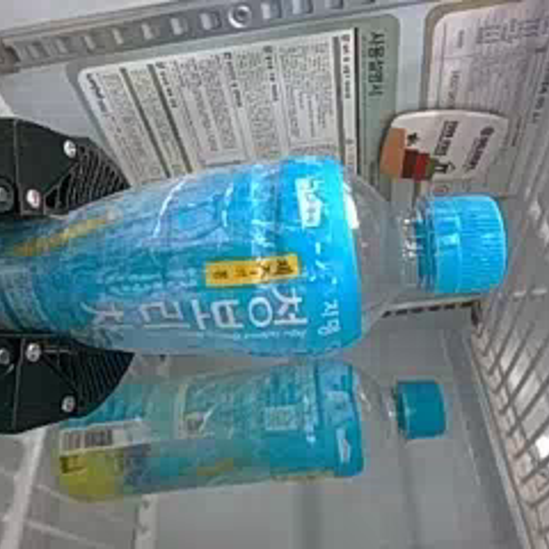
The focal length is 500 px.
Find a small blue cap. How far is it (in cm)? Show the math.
Position in the image: (422, 417)
Edge pixels: (420, 383), (420, 438)
Apparent span = 438 - 383 = 55 px
True span ≈ 2.8 cm
Depth = focal length * true span / apparent span = 500 * 2.8 / 55 = 25.5 cm
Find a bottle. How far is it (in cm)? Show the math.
Position in the image: (287, 422)
Edge pixels: (57, 444), (442, 408)
Apparent span = sqrt((442 - 57)^2 + (444 - 408)^2) = 387 px
True span ≈ 19.8 cm
Depth = focal length * true span / apparent span = 500 * 19.8 / 387 = 25.6 cm
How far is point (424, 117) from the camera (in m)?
0.271
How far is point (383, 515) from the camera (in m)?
0.386
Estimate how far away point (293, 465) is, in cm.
24.5
